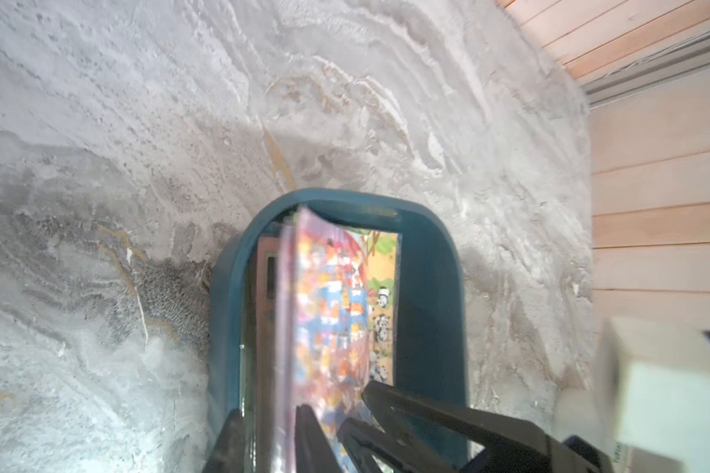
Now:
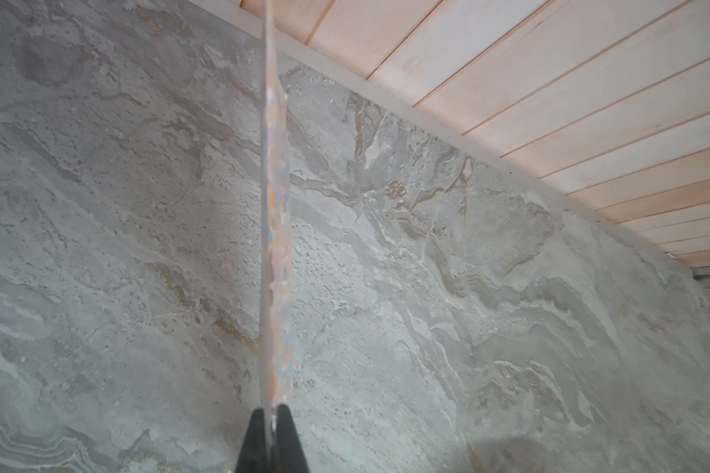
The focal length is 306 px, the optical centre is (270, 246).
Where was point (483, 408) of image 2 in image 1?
[292, 100]
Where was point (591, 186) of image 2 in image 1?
out of view
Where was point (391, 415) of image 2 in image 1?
[132, 51]
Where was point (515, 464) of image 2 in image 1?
[336, 176]
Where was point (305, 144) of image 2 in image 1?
out of view
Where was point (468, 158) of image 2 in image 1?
out of view
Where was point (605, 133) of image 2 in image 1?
out of view
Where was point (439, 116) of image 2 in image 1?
out of view
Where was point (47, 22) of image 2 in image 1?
out of view
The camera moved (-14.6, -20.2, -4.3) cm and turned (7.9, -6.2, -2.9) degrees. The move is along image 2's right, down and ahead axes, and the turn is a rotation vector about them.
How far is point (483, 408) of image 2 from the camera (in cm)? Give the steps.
Same point in image 1: (292, 100)
Lens distortion: small, but non-square pixels can throw off triangulation
Depth by eye ≈ 27.3 cm
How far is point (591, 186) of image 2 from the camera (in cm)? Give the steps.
Same point in image 1: out of view, so can't triangulate
Depth by eye ≈ 40.0 cm
